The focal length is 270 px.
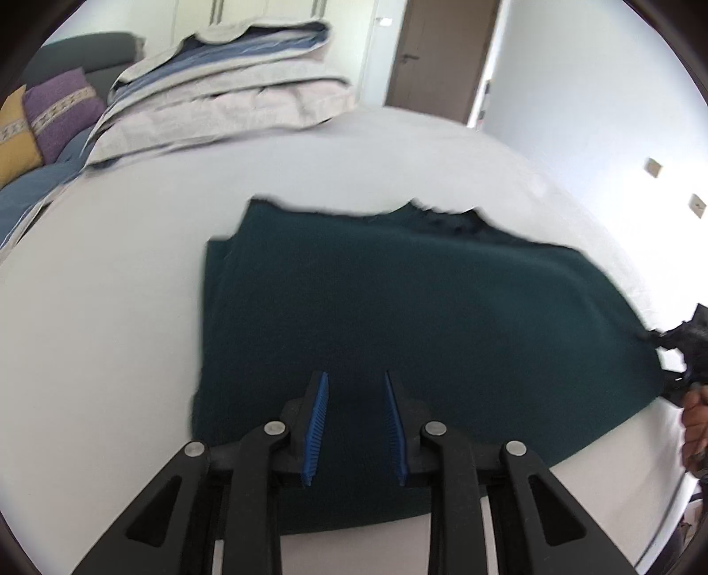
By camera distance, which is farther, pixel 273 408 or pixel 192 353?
pixel 192 353

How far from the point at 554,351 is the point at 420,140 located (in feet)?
2.291

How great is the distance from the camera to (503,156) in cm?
75.6

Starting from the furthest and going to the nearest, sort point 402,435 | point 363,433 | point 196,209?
point 196,209 → point 363,433 → point 402,435

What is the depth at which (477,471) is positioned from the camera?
0.197 ft

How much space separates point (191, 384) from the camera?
15.8 centimetres

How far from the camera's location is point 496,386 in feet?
0.526

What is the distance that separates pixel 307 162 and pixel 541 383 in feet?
1.508

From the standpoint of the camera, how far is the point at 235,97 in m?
0.439

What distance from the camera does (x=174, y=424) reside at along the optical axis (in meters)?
0.137

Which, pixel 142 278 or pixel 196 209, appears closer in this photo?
pixel 142 278

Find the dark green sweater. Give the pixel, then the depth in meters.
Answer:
(421, 319), 0.187 meters

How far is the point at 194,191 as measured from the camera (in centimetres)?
32.8

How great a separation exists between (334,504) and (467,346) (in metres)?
0.133

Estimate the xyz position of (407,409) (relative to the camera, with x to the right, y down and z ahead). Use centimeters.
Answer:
(1.9, 3.8, 8.8)

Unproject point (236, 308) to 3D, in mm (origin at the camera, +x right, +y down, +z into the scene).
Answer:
(-81, 5, 177)

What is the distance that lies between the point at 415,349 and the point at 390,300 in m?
0.041

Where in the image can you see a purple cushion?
[62,111]

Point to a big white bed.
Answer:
(111, 288)
